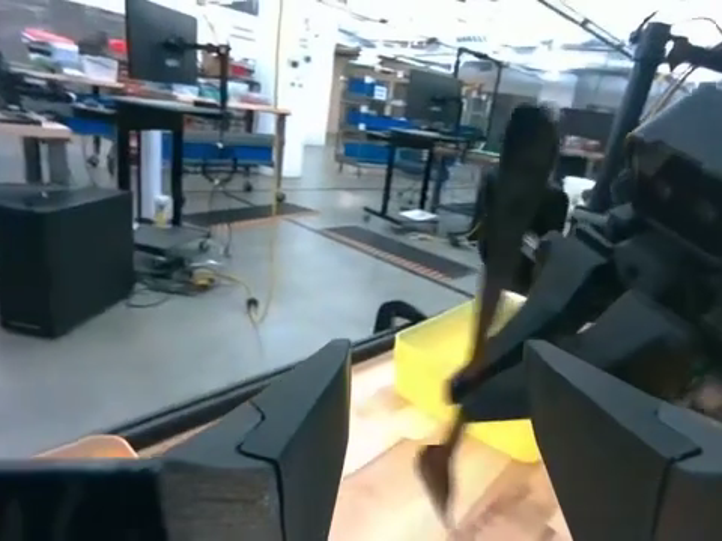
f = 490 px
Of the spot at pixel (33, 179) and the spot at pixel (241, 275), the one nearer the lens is the spot at pixel (33, 179).
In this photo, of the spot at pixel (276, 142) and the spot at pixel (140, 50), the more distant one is the spot at pixel (276, 142).
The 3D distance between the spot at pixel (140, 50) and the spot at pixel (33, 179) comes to 0.92 m.
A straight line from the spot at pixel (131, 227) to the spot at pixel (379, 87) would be 3.92 m long.
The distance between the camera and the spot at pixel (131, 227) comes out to 2.66 m.
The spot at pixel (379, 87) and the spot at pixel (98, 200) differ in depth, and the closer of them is the spot at pixel (98, 200).
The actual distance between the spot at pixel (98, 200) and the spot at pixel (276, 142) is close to 2.49 m.
